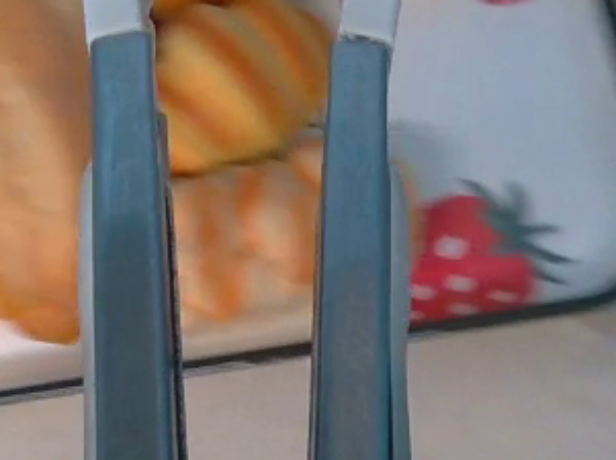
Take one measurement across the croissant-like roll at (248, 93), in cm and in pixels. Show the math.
Physical span ≈ 5.9 cm
Endpoints: (234, 4), (259, 154)
Span in the image = sqrt((259 - 234)^2 + (154 - 4)^2) = 152 px
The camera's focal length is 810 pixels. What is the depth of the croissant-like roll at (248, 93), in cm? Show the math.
Depth = focal length * physical span / span in the image = 810 * 5.9 / 152 = 31.4 cm
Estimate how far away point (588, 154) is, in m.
0.330
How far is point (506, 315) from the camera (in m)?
0.308
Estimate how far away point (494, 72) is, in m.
0.343
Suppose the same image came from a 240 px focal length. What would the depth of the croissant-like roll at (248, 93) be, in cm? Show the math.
Depth = focal length * physical span / span in the image = 240 * 5.9 / 152 = 9.3 cm
